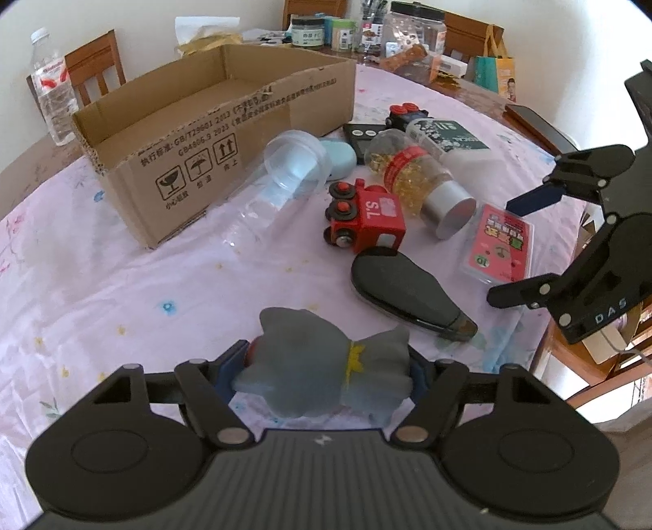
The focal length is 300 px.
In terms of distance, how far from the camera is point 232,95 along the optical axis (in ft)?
1.137

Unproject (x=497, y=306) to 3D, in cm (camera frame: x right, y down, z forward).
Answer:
(11.2, 2.6, 17.4)

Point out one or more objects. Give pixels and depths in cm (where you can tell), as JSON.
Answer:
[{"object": "capsule jar", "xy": [420, 183], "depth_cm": 19.9}, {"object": "lid", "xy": [281, 179]}, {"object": "black scale", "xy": [361, 138], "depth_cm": 28.0}, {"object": "black case", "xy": [407, 292], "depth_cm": 17.2}, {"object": "open cardboard box", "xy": [212, 134], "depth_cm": 18.5}, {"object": "red toy train", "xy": [364, 215], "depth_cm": 18.6}]

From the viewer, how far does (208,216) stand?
221 mm

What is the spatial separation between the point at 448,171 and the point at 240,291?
0.542 ft

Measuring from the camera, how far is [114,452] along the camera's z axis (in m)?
0.043

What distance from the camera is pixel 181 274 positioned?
0.189 meters

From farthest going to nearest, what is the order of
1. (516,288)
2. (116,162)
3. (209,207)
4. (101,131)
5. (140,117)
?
(140,117), (101,131), (116,162), (209,207), (516,288)

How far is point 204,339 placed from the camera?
0.163 meters

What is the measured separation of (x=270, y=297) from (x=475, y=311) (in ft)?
0.429

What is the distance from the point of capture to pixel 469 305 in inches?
7.14

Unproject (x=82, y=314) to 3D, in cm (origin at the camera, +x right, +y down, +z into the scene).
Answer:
(-17.2, 3.3, 16.2)

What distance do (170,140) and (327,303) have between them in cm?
14.2

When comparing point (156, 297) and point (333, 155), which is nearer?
point (156, 297)

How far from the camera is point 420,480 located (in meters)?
0.044

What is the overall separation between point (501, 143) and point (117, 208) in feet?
1.360

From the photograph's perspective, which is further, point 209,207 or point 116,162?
point 116,162

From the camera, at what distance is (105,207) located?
0.229 m
